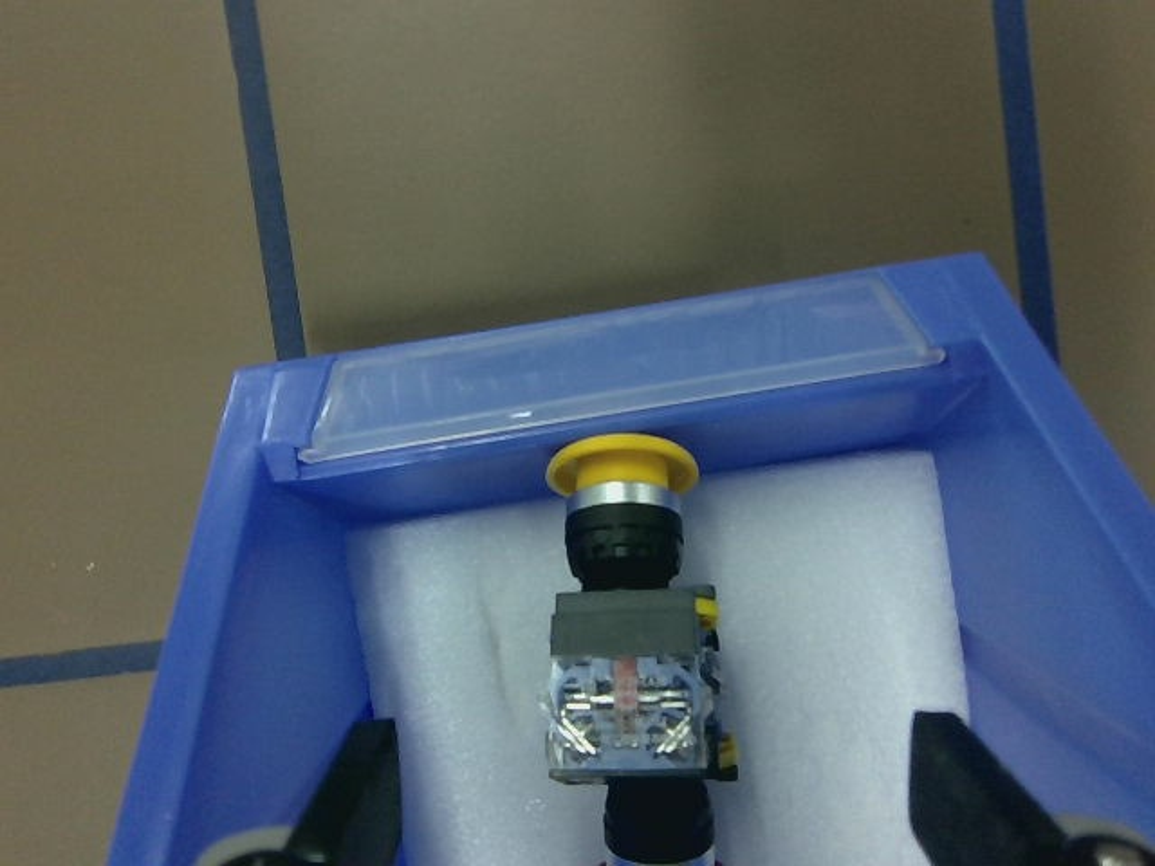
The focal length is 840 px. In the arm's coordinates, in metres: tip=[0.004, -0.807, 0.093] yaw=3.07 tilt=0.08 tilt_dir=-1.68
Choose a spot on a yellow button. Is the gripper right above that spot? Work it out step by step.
Yellow button: pixel (627, 603)
Where the gripper would land: (637, 682)
Error right in the image ≈ -0.002 m
Error up in the image ≈ 0.017 m
Image right, in the arm's axes = (cos(yaw), sin(yaw)) = (cos(3.07), sin(3.07)) = (-0.997, 0.072)
Image up, in the arm's axes = (-sin(yaw), cos(yaw)) = (-0.072, -0.997)
Move = error right × image right + error up × image up = -0.002 × (-0.997, 0.072) + 0.017 × (-0.072, -0.997) = (0.001, -0.017) m
Goal = tip + move = (0.004, -0.807) + (0.001, -0.017) = (0.005, -0.824) m
Distance to move = √(0.001² + (-0.017)²) = 0.017 m
Lined up (within 0.02 m)? 0.017 < 0.02, so yes
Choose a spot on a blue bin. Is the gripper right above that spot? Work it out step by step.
Blue bin: pixel (192, 706)
Where the gripper would land: (637, 682)
Error right in the image ≈ -0.090 m
Error up in the image ≈ 0.006 m, after correcting for the viewing angle (in raw pixels, the point is below the landing spot)
Image right, in the arm's axes = (cos(yaw), sin(yaw)) = (cos(3.07), sin(3.07)) = (-0.997, 0.072)
Image up, in the arm's axes = (-sin(yaw), cos(yaw)) = (-0.072, -0.997)
Move = error right × image right + error up × image up = -0.090 × (-0.997, 0.072) + 0.006 × (-0.072, -0.997) = (0.089, -0.012) m
Goal = tip + move = (0.004, -0.807) + (0.089, -0.012) = (0.093, -0.819) m
Distance to move = √(0.089² + (-0.012)²) = 0.090 m
Lined up (within 0.02 m)? 0.090 ≥ 0.02, so no
